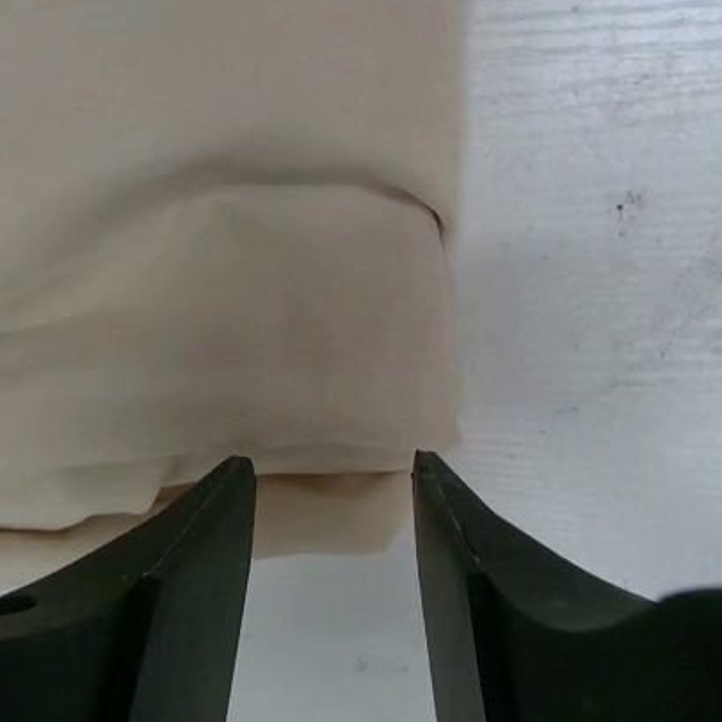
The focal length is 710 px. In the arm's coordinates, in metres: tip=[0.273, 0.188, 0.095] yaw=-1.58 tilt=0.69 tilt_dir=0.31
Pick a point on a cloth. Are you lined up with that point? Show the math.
Cloth: at (123, 196)
Going straight down, the gripper lands at: (391, 401)
Offset right in the picture ≈ -0.073 m
Offset up in the picture ≈ 0.059 m
Picture right, in the arm's axes = (cos(yaw), sin(yaw)) = (cos(-1.58), sin(-1.58)) = (-0.009, -1.000)
Picture up, in the arm's axes = (-sin(yaw), cos(yaw)) = (1.000, -0.009)
Move = offset right × picture right + offset up × picture up = -0.073 × (-0.009, -1.000) + 0.059 × (1.000, -0.009) = (0.060, 0.072) m
Target = tip + move = (0.273, 0.188) + (0.060, 0.072) = (0.333, 0.260) m
Length of the move = √(0.060² + 0.072²) = 0.094 m
Lined up (within 0.02 m)? 0.094 ≥ 0.02, so no
